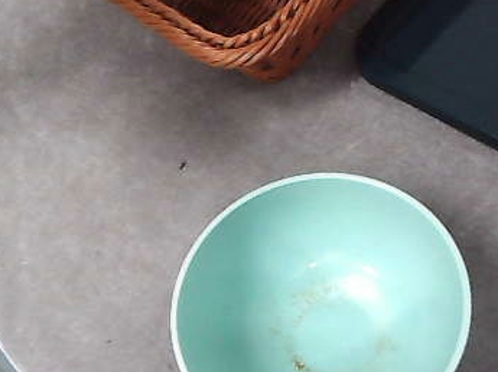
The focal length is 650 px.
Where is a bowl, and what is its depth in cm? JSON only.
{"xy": [322, 302], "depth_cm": 31.6}
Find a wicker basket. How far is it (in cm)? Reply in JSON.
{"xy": [259, 35], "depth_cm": 31.7}
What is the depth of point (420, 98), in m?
0.335
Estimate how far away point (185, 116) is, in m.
0.397
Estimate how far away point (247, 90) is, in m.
0.386
